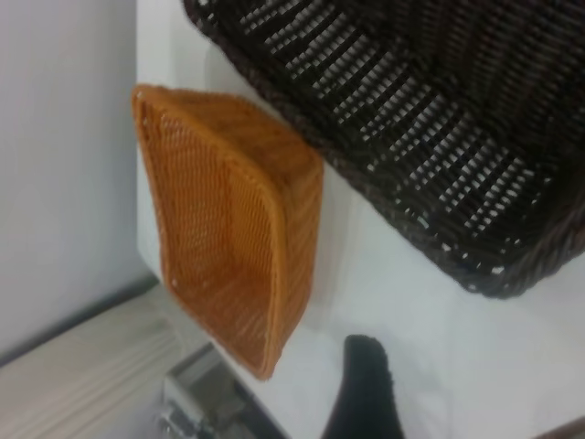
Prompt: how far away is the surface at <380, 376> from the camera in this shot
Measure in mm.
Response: About 105 millimeters from the camera.

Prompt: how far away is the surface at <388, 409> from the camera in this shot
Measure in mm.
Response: About 94 millimeters from the camera.

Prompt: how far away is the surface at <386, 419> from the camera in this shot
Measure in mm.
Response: About 90 millimeters from the camera.

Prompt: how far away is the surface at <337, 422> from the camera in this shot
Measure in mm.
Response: About 87 millimeters from the camera.

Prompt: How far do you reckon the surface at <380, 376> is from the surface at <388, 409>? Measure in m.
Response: Looks like 0.012 meters.

